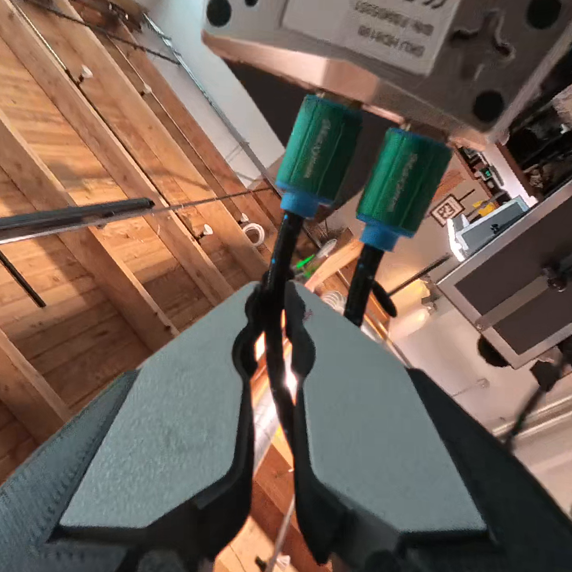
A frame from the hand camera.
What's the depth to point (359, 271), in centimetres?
13.0 cm
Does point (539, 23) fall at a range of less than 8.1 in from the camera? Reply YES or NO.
YES
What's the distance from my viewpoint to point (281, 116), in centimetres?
63.3 cm
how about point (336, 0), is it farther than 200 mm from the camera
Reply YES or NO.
NO
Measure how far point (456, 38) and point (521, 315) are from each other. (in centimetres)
82.4 cm
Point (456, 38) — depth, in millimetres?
102 mm
